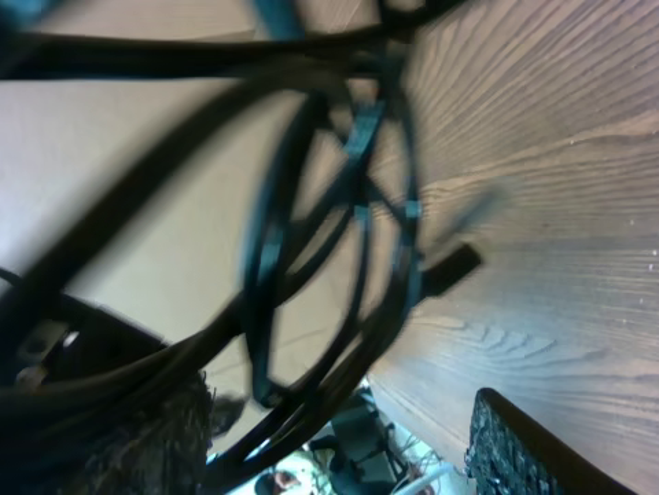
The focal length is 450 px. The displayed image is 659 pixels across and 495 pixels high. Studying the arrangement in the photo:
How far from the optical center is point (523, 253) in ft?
1.248

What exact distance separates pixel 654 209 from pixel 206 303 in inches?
30.48

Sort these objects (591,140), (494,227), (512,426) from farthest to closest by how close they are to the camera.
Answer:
(494,227) → (591,140) → (512,426)

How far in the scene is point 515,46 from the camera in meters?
0.314

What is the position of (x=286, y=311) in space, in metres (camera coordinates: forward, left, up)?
(0.930, 0.089, -0.132)

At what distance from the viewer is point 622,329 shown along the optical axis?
12.30 inches

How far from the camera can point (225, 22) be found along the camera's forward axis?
2.715 feet

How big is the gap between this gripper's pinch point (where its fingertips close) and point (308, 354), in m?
0.867

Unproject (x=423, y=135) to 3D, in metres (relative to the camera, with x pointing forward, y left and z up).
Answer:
(0.458, -0.098, 0.116)

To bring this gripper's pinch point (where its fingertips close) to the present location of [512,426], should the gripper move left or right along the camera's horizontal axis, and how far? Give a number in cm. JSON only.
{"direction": "right", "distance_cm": 2.7}

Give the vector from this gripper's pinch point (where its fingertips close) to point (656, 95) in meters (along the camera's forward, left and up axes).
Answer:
(0.144, -0.178, 0.119)

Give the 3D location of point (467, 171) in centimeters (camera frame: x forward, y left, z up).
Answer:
(41.2, -12.9, 7.1)

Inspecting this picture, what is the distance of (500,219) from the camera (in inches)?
15.41

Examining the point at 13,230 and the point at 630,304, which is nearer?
the point at 630,304

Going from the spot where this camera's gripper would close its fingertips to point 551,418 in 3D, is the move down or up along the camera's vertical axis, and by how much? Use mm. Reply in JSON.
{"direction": "down", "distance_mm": 131}

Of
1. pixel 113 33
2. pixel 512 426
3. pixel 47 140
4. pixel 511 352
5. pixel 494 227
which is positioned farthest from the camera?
pixel 47 140

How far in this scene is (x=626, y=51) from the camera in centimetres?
24.6

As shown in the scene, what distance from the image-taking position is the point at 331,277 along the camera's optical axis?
93.3 cm

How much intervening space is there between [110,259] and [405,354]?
0.558 m

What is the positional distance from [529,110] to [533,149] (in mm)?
29

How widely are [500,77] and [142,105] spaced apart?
2.362ft

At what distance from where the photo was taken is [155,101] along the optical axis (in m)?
0.859

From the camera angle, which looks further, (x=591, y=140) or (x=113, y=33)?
(x=113, y=33)

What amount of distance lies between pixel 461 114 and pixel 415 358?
0.405 metres

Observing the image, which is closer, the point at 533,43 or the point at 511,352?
the point at 533,43

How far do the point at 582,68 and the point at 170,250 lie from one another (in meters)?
0.761

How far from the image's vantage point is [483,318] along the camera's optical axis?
0.470 m
